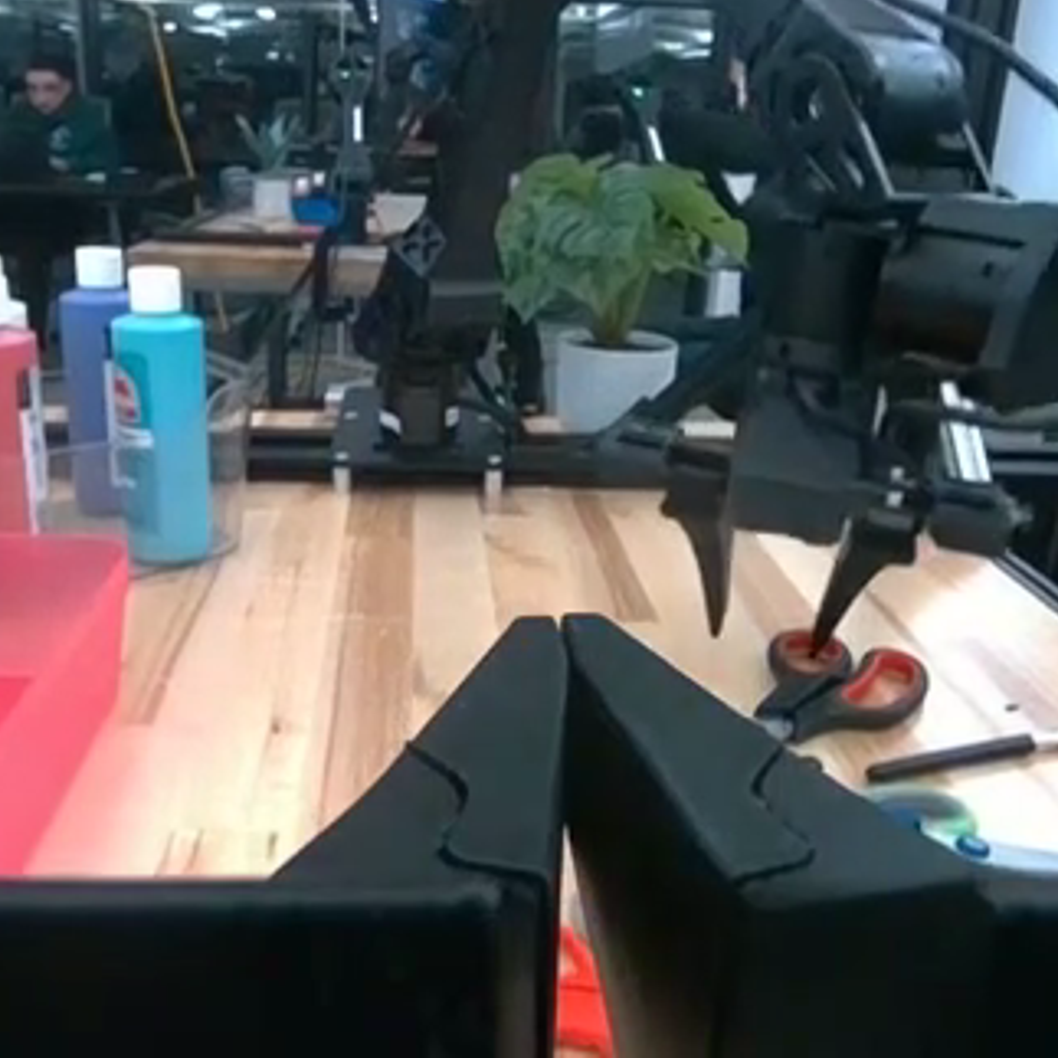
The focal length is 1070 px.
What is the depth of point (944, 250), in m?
0.389
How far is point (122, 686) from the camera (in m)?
0.496
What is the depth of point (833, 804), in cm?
6.7
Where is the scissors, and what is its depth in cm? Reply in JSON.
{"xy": [836, 692], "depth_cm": 49.3}
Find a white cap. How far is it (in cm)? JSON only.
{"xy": [99, 260], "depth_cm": 65.2}
